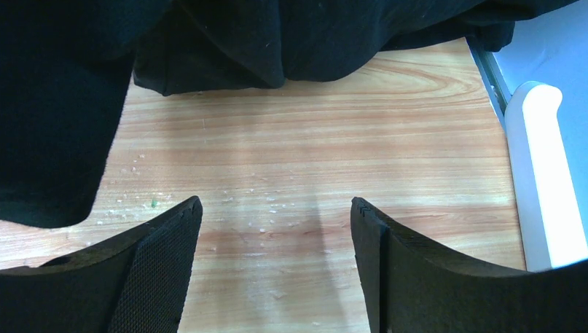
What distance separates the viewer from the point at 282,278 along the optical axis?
181 millimetres

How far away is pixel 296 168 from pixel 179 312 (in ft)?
0.374

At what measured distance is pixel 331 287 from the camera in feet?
0.605

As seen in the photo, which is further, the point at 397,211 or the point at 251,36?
the point at 397,211

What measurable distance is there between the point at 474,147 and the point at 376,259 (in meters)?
0.183

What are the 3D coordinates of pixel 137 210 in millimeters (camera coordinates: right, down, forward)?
(-90, 26, 178)

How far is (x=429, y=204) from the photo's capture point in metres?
0.218

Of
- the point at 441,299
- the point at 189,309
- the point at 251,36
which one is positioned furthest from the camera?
the point at 189,309

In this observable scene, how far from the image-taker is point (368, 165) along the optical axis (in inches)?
8.66

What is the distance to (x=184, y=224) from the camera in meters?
0.123

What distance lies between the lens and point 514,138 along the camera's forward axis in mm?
247

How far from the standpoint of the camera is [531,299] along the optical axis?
0.146 feet

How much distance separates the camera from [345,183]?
211mm

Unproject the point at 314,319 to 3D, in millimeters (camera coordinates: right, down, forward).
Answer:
(11, 86, 176)

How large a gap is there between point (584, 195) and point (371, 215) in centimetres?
22.5

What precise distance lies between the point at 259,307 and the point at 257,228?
0.043 m

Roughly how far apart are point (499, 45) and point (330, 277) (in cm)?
26.6

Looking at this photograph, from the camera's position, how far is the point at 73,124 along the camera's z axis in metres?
0.073

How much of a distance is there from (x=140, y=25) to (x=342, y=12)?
94 millimetres

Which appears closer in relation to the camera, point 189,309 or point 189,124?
point 189,309

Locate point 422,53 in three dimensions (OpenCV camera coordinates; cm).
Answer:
(11.1, -9.8, 27.2)

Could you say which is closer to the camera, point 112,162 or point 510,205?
point 112,162

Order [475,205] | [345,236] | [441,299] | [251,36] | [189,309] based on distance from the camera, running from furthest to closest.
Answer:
[475,205], [345,236], [189,309], [251,36], [441,299]
